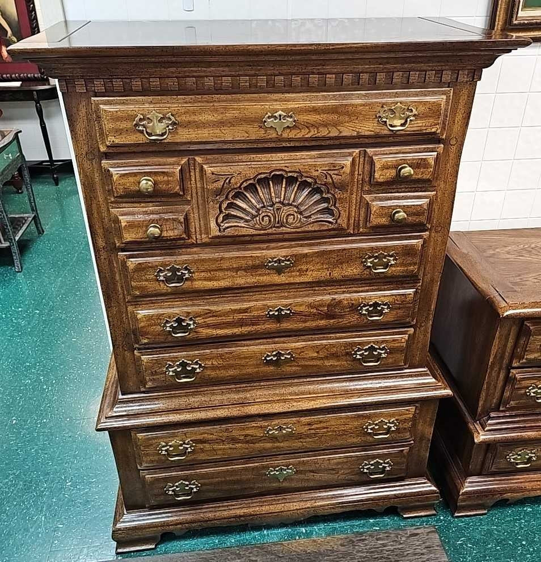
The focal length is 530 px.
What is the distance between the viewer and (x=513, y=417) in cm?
167

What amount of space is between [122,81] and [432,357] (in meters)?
1.34

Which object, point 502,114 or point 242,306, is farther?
point 502,114

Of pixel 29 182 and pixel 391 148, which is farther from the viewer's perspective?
pixel 29 182

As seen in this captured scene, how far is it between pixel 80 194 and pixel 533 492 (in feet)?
5.64

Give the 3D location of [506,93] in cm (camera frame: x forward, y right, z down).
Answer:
(174, 78, -62)

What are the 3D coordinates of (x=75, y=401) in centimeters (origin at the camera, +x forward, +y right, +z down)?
(222, -82, 50)

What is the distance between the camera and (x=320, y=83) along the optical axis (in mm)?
1153

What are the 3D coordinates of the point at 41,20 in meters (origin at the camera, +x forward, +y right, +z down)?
(4.16, -1.81, -2.05)

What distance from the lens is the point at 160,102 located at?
1.12m

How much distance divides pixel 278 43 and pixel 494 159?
3.54 ft

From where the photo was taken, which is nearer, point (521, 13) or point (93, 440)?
point (521, 13)

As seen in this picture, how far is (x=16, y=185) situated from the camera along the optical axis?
4141 mm

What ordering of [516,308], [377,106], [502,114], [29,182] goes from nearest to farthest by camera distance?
1. [377,106]
2. [516,308]
3. [502,114]
4. [29,182]

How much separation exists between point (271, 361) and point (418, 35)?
899 millimetres

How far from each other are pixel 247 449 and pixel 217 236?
694 millimetres

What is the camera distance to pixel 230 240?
50.9 inches

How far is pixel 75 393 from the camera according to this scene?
226cm

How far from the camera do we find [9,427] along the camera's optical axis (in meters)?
2.09

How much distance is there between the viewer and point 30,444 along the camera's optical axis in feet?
6.63

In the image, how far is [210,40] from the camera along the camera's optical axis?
1153 mm

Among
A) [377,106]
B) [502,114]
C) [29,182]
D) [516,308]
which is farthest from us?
[29,182]

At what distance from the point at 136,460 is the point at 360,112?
45.3 inches
